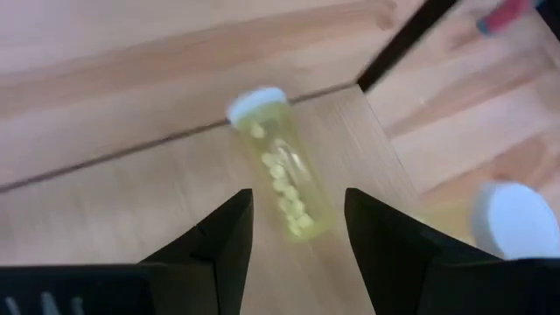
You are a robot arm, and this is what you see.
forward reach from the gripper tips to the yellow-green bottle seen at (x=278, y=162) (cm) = 1.9
